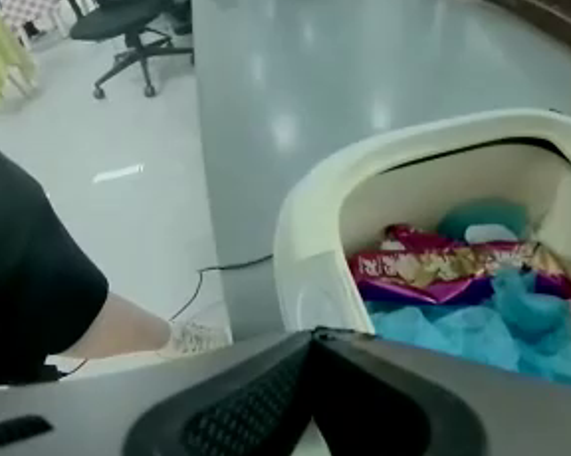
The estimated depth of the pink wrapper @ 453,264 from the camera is 24.8 centimeters.
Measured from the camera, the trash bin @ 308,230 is 14.7 centimeters away.
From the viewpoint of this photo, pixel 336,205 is 15.4 centimeters away.
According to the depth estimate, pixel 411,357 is 8.5 centimeters from the camera.
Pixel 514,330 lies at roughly 20.7 centimeters from the camera.
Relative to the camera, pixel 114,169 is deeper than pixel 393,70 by 23.0 centimeters.
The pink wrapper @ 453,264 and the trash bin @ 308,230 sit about 17.5 centimeters from each other.
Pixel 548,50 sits 107.3 centimeters from the camera.
